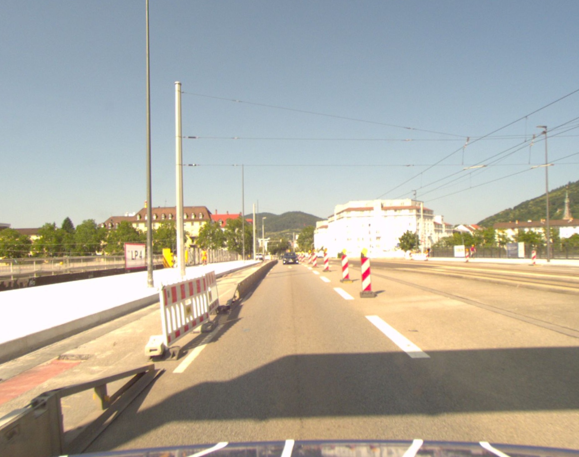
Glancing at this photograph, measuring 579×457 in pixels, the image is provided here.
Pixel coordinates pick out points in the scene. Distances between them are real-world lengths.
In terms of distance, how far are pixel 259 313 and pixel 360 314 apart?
255 cm

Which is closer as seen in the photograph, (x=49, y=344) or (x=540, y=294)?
(x=49, y=344)

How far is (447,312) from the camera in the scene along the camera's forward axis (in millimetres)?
9056

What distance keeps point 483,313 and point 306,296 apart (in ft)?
18.8

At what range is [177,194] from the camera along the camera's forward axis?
18.6 metres

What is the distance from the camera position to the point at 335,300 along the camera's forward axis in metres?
11.6

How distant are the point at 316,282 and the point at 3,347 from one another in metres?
13.0

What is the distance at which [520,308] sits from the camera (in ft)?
29.9

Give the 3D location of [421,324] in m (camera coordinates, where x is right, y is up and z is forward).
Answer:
(2.73, -1.99, 7.74)

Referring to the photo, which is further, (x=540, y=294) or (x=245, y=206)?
(x=245, y=206)

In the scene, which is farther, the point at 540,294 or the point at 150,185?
the point at 150,185

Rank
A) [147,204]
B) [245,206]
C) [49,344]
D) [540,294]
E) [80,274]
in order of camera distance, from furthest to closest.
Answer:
1. [245,206]
2. [80,274]
3. [147,204]
4. [540,294]
5. [49,344]

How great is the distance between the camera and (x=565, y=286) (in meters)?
11.9

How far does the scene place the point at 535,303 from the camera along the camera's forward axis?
9508 mm

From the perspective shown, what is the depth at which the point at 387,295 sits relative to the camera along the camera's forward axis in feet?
40.0

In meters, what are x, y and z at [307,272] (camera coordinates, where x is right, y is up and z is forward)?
(1.24, -2.95, 25.34)

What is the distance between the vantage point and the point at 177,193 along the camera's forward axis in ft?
61.2

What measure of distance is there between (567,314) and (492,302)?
208cm

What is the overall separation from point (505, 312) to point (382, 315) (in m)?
2.82

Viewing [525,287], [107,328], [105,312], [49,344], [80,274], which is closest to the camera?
[49,344]

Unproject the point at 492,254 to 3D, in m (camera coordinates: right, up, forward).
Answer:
(27.54, -3.62, 51.19)

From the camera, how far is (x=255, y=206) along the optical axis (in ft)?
211

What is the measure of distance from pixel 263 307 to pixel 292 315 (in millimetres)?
1577
